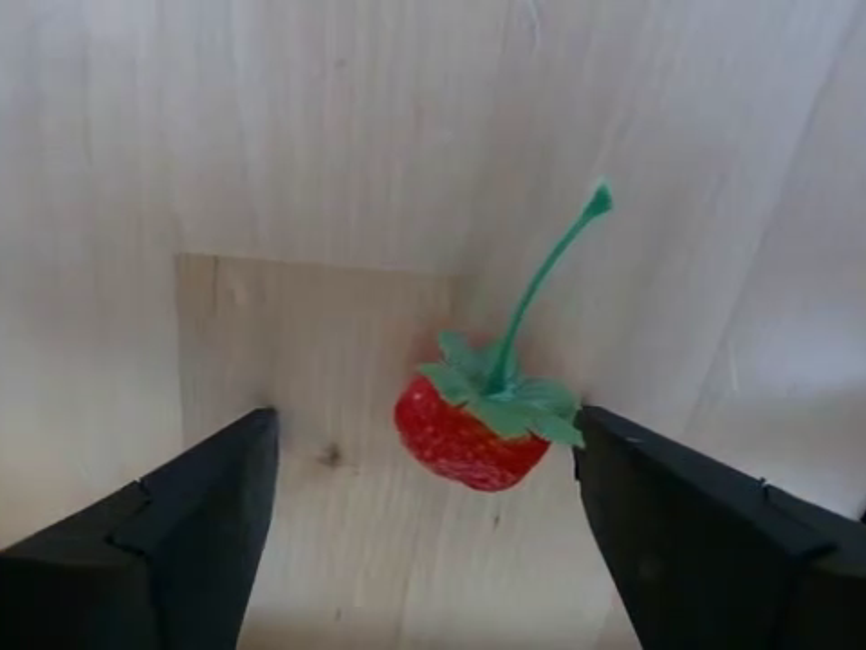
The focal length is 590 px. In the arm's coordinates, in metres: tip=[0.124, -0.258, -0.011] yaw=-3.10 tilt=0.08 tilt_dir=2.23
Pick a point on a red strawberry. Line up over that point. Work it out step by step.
Red strawberry: pixel (469, 430)
Going straight down, the gripper lands at: (411, 432)
Gap right in the image ≈ 0.006 m
Gap up in the image ≈ 0.010 m
Image right, in the arm's axes = (cos(yaw), sin(yaw)) = (cos(-3.10), sin(-3.10)) = (-0.999, -0.042)
Image up, in the arm's axes = (-sin(yaw), cos(yaw)) = (0.042, -0.999)
Move = gap right · image right + gap up · image up = 0.006 · (-0.999, -0.042) + 0.010 · (0.042, -0.999) = (-0.006, -0.010) m
Target = tip + move = (0.124, -0.258) + (-0.006, -0.010) = (0.118, -0.268) m
Distance to move = √((-0.006)² + (-0.010)²) = 0.012 m
Lined up already (within 0.02 m)? 0.012 < 0.02, so yes
